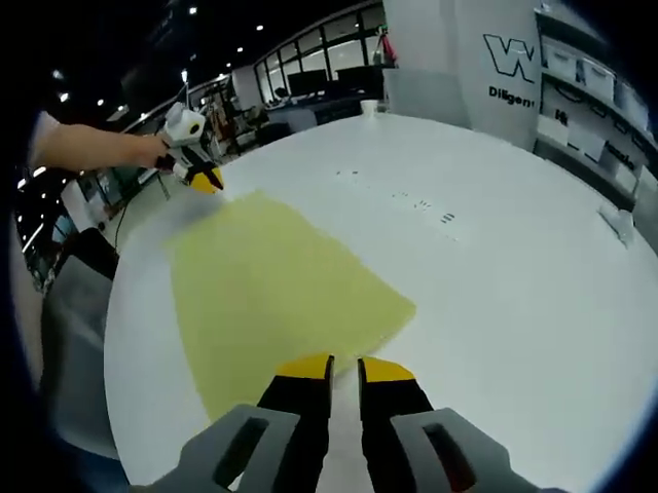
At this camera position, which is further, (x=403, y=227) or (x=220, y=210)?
(x=220, y=210)

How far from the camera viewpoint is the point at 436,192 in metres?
0.316

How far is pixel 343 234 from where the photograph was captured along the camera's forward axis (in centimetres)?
27.4

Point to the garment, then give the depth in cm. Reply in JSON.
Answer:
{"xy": [272, 298], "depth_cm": 21.2}

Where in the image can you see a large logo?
[519,57]

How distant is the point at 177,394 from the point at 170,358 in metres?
0.048

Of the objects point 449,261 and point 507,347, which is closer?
point 507,347

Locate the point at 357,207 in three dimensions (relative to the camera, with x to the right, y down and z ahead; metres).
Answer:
(0.023, -0.071, 0.311)

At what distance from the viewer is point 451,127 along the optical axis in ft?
2.035

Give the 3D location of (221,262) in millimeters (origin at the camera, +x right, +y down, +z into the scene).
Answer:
(-162, 7, 265)

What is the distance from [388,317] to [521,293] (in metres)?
0.153

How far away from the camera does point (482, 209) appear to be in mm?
276

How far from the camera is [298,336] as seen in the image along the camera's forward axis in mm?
178

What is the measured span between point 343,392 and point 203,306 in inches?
7.33

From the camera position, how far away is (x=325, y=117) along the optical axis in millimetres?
1885

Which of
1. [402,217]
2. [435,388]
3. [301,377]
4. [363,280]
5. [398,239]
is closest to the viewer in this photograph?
[301,377]

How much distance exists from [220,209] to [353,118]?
2.407ft

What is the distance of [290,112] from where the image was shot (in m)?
2.027

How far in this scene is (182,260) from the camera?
0.942 feet
